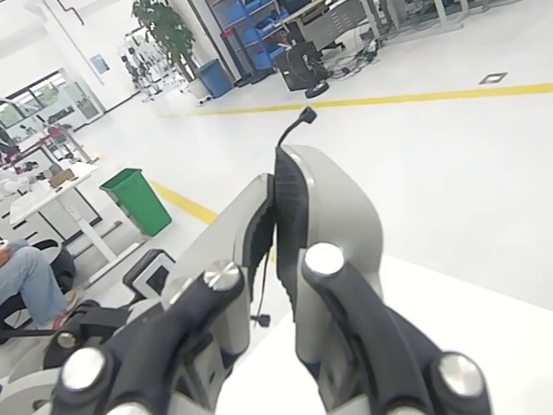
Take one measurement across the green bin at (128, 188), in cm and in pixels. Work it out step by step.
True size ≈ 48.8 cm
Opposite edges: (116, 174), (165, 226)
Size in pixels = sqrt((165 - 116)^2 + (226 - 174)^2) = 71 px
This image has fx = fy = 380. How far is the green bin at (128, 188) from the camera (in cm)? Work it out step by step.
Distance from the camera = focal length * true size / size in pixels = 380 * 48.8 / 71 = 261.2 cm
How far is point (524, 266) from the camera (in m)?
1.155
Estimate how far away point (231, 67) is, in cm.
559.1
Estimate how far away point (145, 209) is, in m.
2.591
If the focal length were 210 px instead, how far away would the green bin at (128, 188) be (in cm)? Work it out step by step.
Distance from the camera = focal length * true size / size in pixels = 210 * 48.8 / 71 = 144.3 cm
